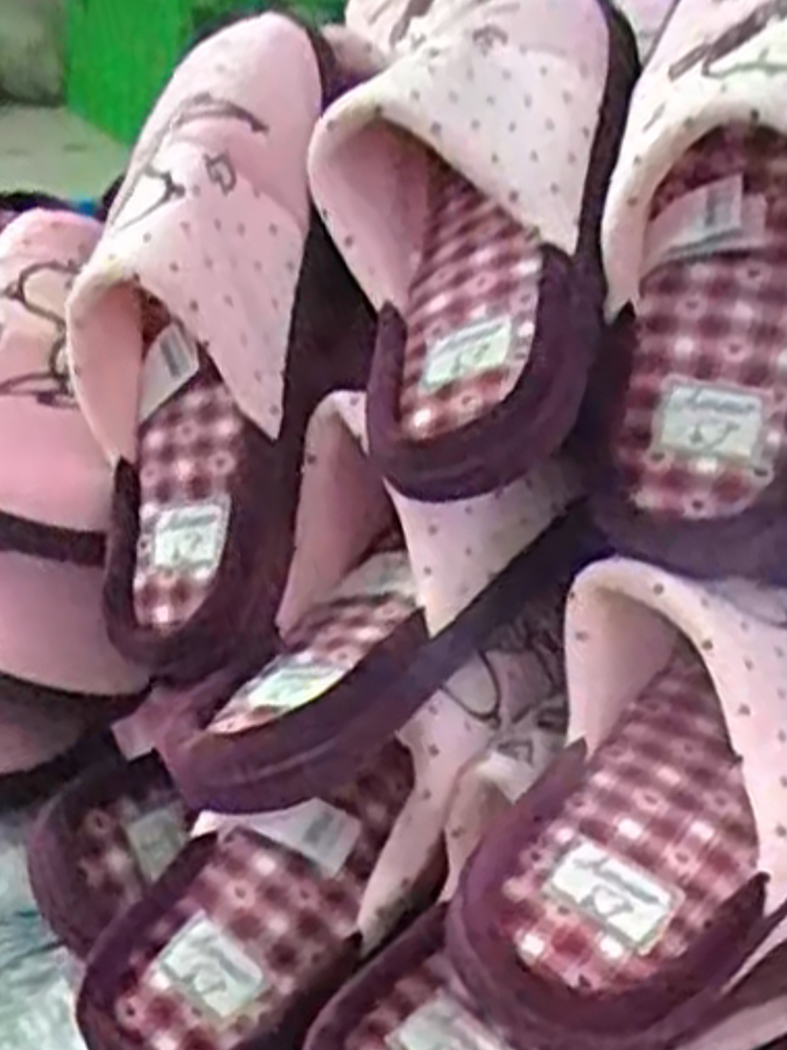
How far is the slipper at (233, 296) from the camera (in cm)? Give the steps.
Edges: (246, 18), (153, 676)
True span across the line of sight ≈ 24.0 cm
Span in pixels = √((246 - 153)² + (676 - 18)²) = 665 px
Focal length ≈ 1530 px
Distance = focal length · true span / span in pixels = 1530 · 24.0 / 665 = 55.2 cm
